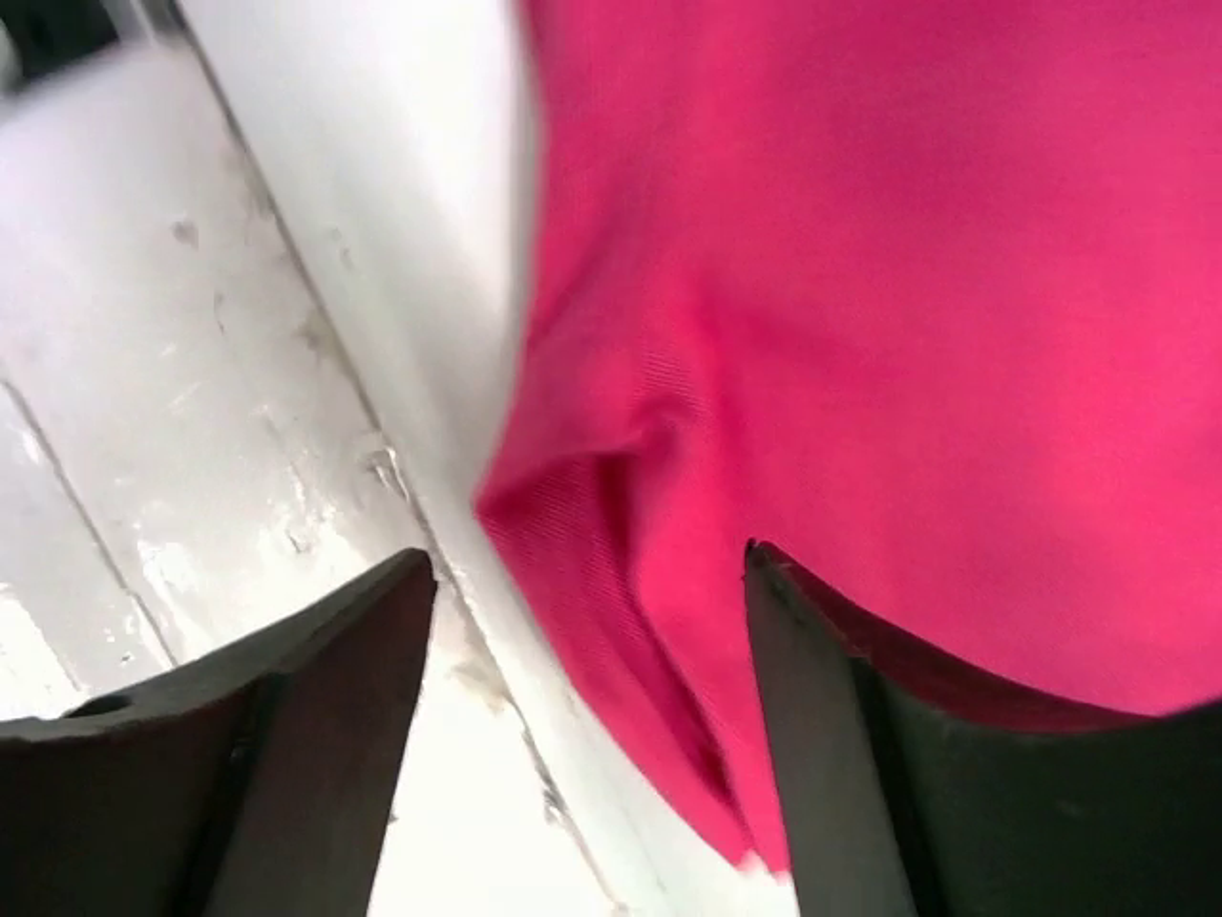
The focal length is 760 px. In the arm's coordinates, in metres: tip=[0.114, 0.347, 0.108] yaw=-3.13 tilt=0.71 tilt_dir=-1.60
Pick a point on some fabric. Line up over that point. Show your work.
Fabric: at (875, 314)
Spot straight below the gripper: (590, 488)
Offset right in the image ≈ 0.084 m
Offset up in the image ≈ 0.049 m
Image right, in the arm's axes = (cos(yaw), sin(yaw)) = (cos(-3.13), sin(-3.13)) = (-1.000, -0.012)
Image up, in the arm's axes = (-sin(yaw), cos(yaw)) = (0.012, -1.000)
Move = offset right · image right + offset up · image up = 0.084 · (-1.000, -0.012) + 0.049 · (0.012, -1.000) = (-0.083, -0.050) m
Goal = tip + move = (0.114, 0.347) + (-0.083, -0.050) = (0.031, 0.297) m
Length of the move = √((-0.083)² + (-0.050)²) = 0.097 m
Lined up already (within 0.02 m)? 0.097 ≥ 0.02, so no
